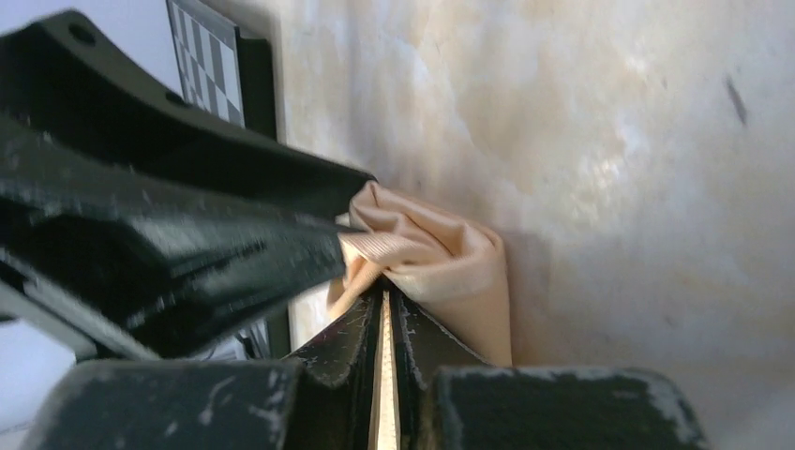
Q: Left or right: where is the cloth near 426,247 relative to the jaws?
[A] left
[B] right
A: B
